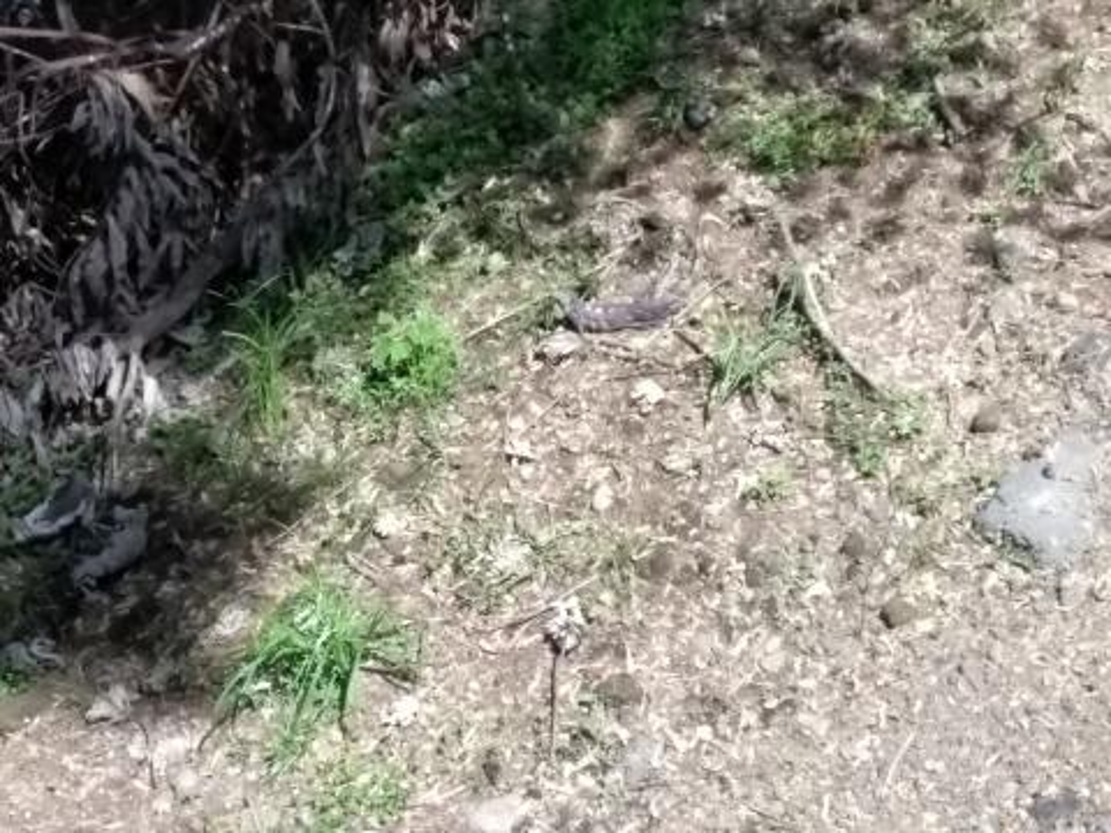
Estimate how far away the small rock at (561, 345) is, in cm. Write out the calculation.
Endpoints: (535, 358), (580, 336)
Actual size ≈ 13.0 cm
Size in the image = √((580 − 535)² + (358 − 336)²) = 50 px
Focal length ≈ 1710 px
Depth = focal length × actual size / size in the image = 1710 × 13.0 / 50 = 444.6 cm
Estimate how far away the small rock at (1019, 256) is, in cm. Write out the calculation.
Endpoints: (995, 254), (1057, 254)
Actual size ≈ 16.1 cm
Size in the image = 1057 − 995 = 62 px
Depth = focal length × actual size / size in the image = 1710 × 16.1 / 62 = 444.0 cm
